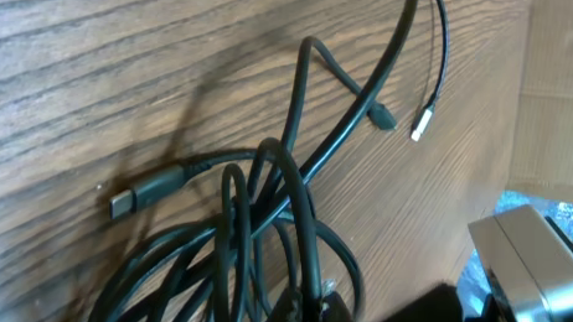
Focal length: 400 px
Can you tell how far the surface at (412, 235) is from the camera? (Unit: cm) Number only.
38.7
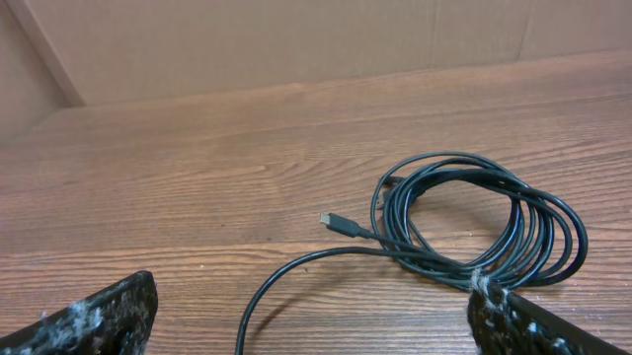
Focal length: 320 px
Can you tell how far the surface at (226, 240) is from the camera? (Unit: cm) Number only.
30.3
